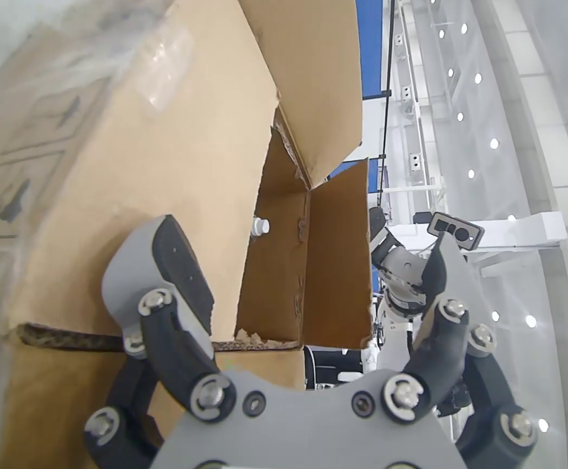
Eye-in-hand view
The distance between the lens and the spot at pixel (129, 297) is 0.08 metres.
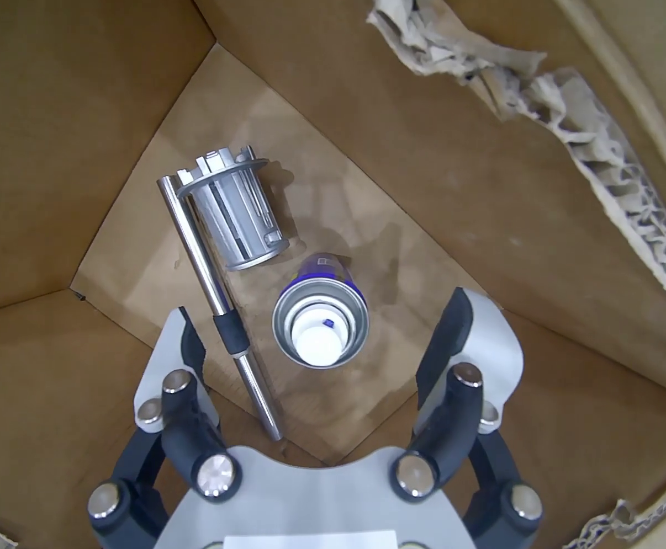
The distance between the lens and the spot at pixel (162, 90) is 0.16 metres.
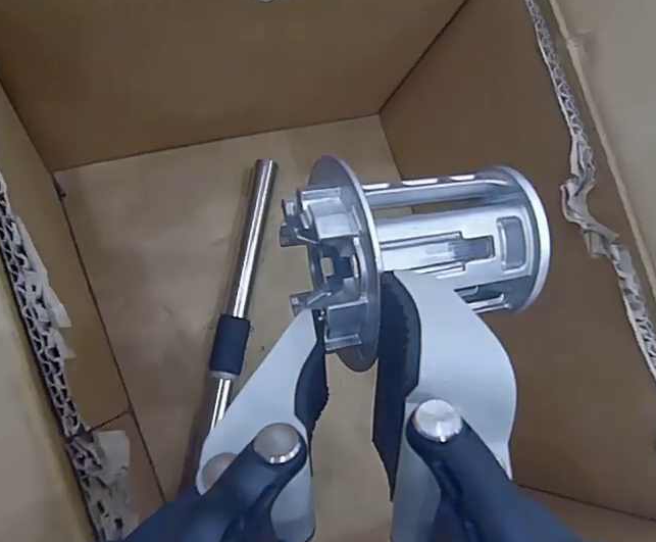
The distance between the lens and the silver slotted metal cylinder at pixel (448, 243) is 0.14 metres.
